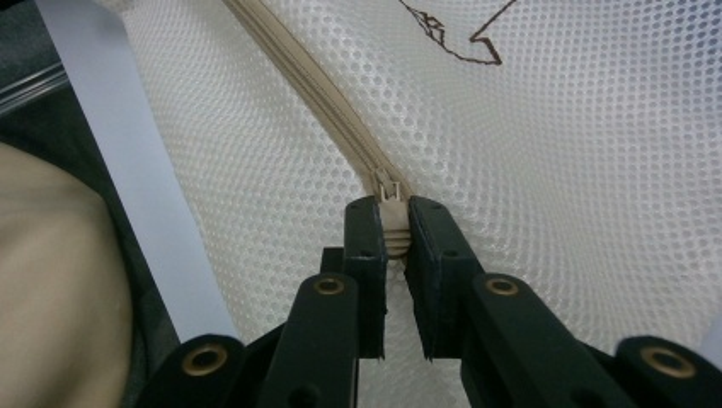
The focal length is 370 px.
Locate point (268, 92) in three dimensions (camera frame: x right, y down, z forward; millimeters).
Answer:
(-31, -38, 125)

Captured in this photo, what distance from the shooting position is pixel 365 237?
8.0cm

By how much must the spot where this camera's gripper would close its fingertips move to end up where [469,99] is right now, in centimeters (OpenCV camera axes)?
(3.0, -4.4, 2.1)

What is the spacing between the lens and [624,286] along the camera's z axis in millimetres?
135

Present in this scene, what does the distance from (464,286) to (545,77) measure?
0.447 ft

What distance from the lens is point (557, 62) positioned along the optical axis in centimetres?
16.9

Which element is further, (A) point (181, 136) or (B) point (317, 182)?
(A) point (181, 136)

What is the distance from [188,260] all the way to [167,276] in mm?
10

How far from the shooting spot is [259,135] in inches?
4.89

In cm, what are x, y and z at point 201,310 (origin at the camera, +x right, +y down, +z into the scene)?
(-6.4, 4.3, 14.8)

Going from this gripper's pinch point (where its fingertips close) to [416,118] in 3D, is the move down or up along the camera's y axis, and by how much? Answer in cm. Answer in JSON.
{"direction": "up", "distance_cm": 3.0}

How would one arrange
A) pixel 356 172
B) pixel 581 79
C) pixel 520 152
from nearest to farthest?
pixel 356 172 < pixel 520 152 < pixel 581 79

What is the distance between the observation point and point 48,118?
31.2 centimetres

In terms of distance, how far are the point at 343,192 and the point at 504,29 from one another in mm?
130

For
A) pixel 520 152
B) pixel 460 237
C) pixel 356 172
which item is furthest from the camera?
pixel 520 152

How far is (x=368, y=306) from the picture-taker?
7.4cm

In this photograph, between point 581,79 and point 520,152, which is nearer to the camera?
point 520,152

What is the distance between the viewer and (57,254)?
21.3 cm

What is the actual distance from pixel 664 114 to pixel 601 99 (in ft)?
0.082

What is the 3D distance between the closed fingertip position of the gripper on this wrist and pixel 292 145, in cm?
3.9

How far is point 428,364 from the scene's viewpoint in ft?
0.308

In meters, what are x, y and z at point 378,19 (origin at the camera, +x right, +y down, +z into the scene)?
(0.006, -0.065, 0.129)

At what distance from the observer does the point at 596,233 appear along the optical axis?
0.467 ft

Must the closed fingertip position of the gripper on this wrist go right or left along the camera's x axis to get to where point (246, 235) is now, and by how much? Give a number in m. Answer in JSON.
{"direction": "left", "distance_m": 0.044}

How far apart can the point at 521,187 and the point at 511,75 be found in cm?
8.3

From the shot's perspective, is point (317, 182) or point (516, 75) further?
point (516, 75)

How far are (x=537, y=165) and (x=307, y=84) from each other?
9.6 cm
